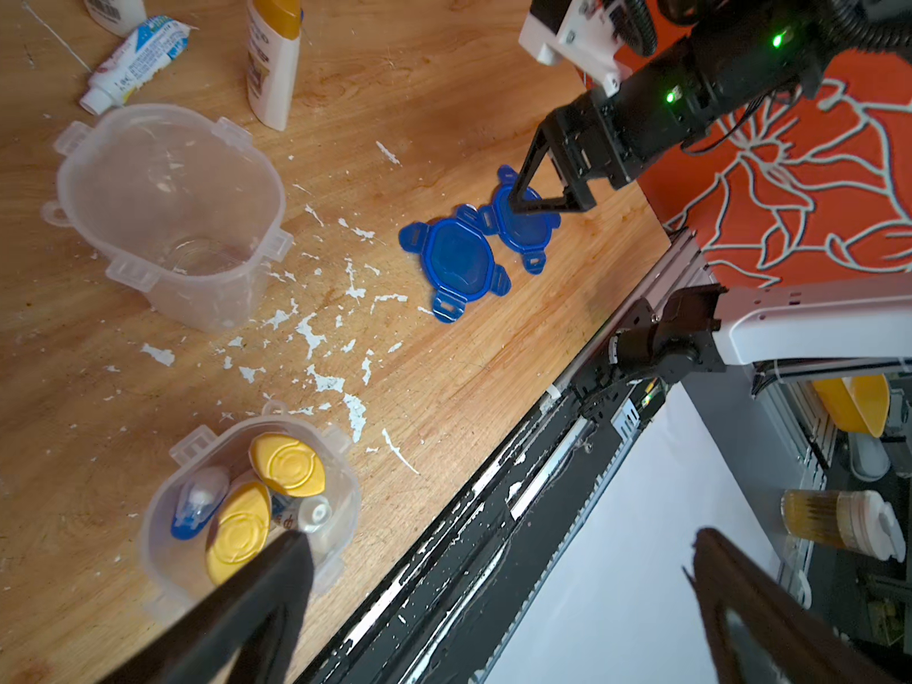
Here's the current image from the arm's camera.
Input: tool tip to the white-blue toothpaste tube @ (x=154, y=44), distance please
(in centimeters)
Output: Around 41cm
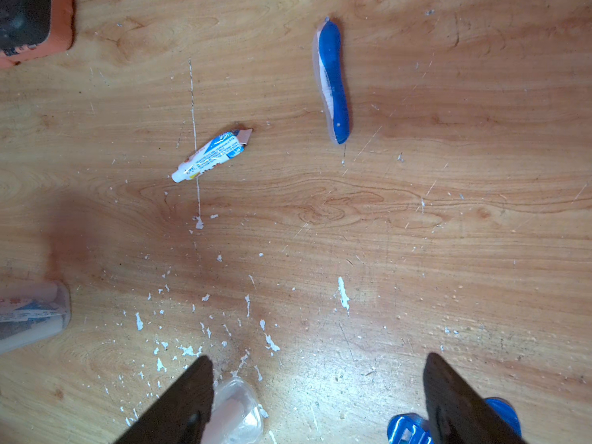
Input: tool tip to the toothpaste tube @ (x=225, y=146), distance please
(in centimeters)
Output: Around 23cm
